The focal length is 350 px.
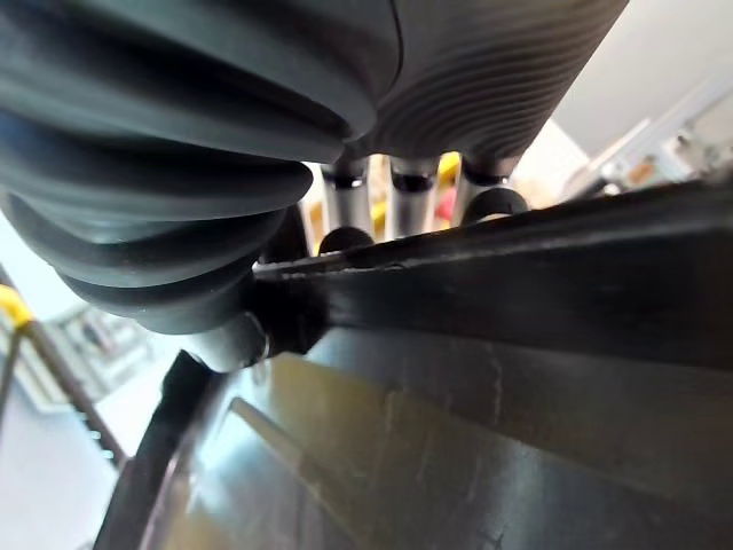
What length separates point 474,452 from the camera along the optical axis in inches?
2.62

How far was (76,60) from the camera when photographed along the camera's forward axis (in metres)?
0.037

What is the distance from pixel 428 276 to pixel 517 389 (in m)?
0.027

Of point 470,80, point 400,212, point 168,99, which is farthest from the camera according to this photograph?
point 400,212

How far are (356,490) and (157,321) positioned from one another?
58 mm

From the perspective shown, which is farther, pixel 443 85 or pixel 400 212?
pixel 400 212

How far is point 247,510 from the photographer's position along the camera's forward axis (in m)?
0.103

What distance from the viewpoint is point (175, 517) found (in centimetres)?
12.1

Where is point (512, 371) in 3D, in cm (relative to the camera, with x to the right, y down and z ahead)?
(2.9, 1.5, 6.8)

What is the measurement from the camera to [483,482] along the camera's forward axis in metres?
0.064

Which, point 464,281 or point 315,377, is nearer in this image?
point 464,281

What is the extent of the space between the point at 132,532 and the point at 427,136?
168 mm

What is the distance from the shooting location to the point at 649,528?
49 mm

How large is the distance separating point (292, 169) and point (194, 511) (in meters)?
0.117

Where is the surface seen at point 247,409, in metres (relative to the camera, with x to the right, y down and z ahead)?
(-0.037, 0.038, 0.115)

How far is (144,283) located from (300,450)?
6.1 centimetres

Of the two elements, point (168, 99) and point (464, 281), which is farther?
point (464, 281)

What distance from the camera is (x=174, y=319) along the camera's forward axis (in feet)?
0.230

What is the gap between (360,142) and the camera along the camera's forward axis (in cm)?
8.4

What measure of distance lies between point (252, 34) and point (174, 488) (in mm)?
143

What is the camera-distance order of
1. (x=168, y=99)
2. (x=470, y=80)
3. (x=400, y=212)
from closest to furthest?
(x=168, y=99) → (x=470, y=80) → (x=400, y=212)

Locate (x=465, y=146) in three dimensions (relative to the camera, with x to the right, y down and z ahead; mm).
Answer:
(26, -37, 88)

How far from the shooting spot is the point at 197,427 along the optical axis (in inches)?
5.11
